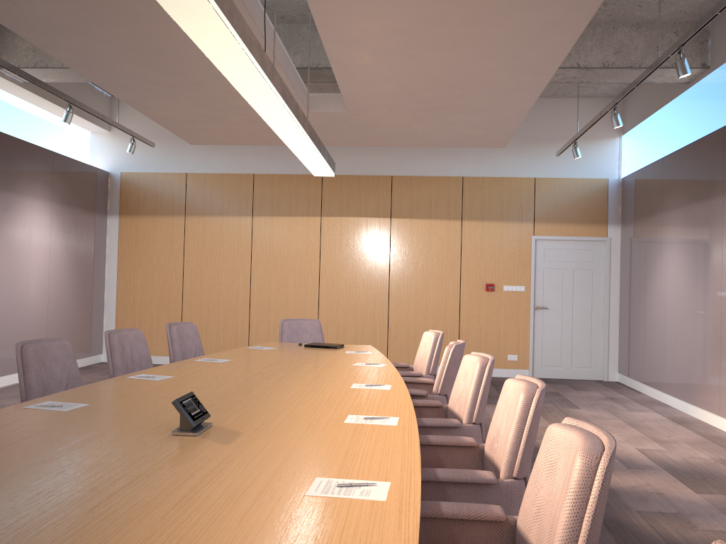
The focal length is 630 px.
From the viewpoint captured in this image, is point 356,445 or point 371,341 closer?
point 356,445

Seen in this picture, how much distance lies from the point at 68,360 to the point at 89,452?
83.5 inches

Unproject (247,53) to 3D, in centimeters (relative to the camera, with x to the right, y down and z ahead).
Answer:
(-53, -101, 290)

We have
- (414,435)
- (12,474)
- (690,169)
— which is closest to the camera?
(12,474)

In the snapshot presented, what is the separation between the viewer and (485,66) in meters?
4.96

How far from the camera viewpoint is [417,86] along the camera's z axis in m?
5.50

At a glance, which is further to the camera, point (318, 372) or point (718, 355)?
point (718, 355)

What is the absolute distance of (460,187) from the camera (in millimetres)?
9619

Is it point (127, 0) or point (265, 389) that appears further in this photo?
point (127, 0)

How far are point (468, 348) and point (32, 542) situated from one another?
27.9 feet

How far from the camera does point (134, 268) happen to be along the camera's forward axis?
32.8 feet

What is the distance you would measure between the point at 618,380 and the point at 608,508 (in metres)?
5.94

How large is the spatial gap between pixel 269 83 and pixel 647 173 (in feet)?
21.8

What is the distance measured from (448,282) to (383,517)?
808cm

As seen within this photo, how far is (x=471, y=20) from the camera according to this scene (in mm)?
4099

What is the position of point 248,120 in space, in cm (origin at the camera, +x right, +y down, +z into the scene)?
(-124, -164, 680)

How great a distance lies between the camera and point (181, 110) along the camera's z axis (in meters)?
6.47

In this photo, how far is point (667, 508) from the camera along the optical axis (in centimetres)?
393

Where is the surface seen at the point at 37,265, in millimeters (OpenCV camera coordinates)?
(-4255, -79, 8213)

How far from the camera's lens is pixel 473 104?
19.7 ft

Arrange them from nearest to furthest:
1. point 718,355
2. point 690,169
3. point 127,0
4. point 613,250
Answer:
point 127,0 → point 718,355 → point 690,169 → point 613,250

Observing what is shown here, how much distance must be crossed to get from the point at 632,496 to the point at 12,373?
7090mm

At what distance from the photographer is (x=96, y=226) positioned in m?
9.73
